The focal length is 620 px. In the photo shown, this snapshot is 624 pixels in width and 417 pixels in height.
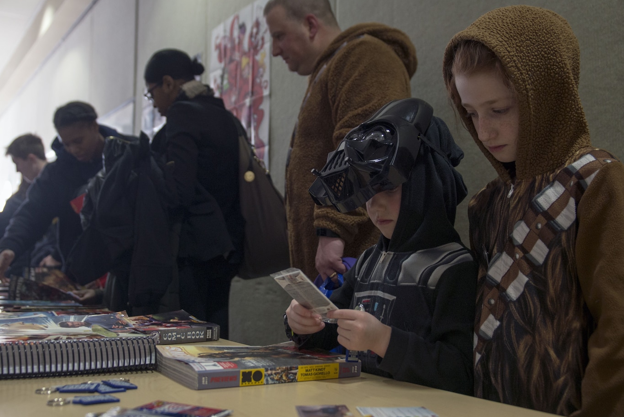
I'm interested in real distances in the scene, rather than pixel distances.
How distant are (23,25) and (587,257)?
7602mm

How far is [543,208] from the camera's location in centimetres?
110

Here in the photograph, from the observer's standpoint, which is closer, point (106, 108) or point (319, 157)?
point (319, 157)

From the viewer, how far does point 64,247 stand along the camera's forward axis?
9.84 ft

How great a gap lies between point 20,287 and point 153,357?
1.60m

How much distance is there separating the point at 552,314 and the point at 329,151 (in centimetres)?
116

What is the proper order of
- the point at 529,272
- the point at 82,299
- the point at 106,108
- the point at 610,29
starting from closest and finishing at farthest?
the point at 529,272
the point at 610,29
the point at 82,299
the point at 106,108

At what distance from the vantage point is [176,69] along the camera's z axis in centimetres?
250

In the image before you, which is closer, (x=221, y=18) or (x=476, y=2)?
(x=476, y=2)

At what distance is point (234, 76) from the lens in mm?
3702

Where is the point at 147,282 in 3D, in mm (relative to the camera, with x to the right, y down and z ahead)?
(-546, 247, 2076)

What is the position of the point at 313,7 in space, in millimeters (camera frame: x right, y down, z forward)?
(6, -744, 2331)

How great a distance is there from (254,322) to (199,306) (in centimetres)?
112

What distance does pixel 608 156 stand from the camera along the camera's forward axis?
3.52 ft

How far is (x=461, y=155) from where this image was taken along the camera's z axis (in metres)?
1.43

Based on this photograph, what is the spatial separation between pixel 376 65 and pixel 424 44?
0.44 metres

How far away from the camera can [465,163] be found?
6.83ft

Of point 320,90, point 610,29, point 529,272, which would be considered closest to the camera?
point 529,272

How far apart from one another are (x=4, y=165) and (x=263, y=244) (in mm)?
9699

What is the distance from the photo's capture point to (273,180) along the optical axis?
331 centimetres

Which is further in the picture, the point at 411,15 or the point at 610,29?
the point at 411,15

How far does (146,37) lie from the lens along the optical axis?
499cm

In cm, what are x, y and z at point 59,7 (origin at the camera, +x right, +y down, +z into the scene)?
(-249, -198, 626)
